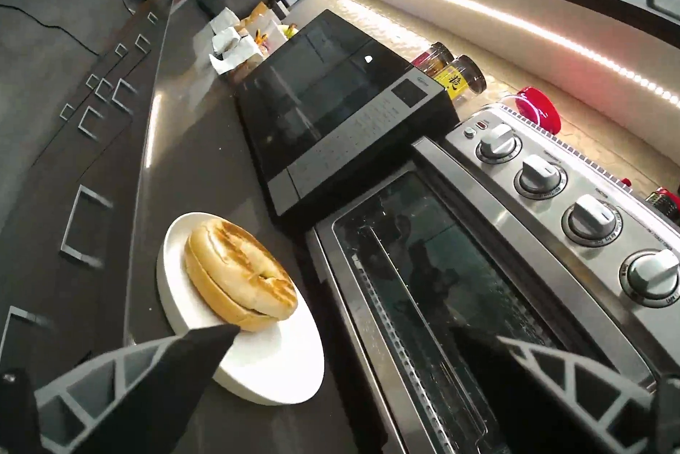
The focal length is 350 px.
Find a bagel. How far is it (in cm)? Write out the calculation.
Pixel: (234, 274)
Endpoints: (194, 228), (277, 321)
Apparent size = √((277 - 194)² + (321 - 228)²) = 125 px
Real size ≈ 9.6 cm
Distance from the camera = focal length · real size / apparent size = 350 · 9.6 / 125 = 26.9 cm
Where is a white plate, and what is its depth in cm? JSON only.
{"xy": [273, 366], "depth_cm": 26.7}
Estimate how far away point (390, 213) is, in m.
0.43
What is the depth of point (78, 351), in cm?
23.2
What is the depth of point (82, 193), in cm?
36.8
